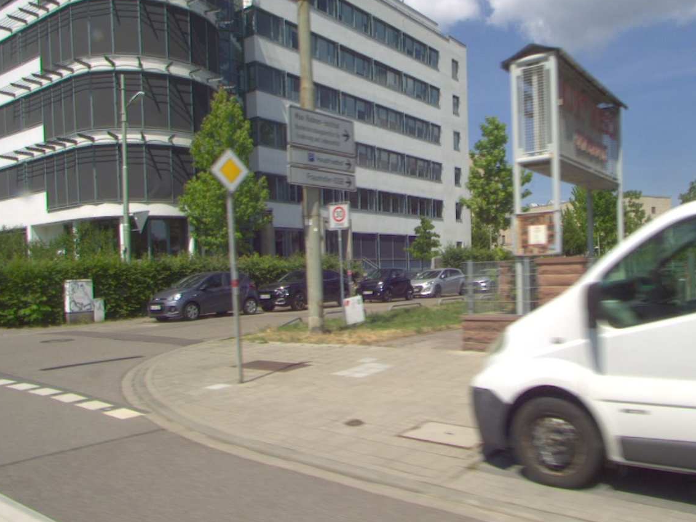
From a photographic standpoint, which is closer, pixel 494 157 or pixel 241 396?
pixel 241 396

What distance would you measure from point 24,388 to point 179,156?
21.0m

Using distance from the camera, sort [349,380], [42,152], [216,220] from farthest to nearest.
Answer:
1. [42,152]
2. [216,220]
3. [349,380]

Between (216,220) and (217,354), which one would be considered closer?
(217,354)

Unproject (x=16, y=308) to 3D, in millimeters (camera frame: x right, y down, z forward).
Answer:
(-9974, 1412, 19139)

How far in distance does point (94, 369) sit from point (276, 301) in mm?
12035

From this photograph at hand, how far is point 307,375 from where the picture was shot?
8583 millimetres

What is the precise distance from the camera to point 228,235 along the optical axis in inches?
1020

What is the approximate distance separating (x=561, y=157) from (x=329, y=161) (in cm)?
523

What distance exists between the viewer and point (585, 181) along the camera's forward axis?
11.1 meters

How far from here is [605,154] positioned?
453 inches

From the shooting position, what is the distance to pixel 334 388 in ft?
25.0

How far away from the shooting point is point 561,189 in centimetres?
918

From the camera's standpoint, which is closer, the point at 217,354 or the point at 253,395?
the point at 253,395

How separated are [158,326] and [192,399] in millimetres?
10845

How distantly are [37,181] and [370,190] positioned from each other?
21284mm

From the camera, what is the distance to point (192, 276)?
22897mm

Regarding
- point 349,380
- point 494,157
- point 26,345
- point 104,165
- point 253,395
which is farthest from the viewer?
point 104,165

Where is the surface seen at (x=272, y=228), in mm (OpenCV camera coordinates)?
(-3629, -1507, 29921)

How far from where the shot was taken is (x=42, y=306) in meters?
19.4

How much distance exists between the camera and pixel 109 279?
20.7m

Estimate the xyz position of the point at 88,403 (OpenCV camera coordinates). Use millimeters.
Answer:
(-3115, 1665, 7542)

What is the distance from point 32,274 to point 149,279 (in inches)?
137
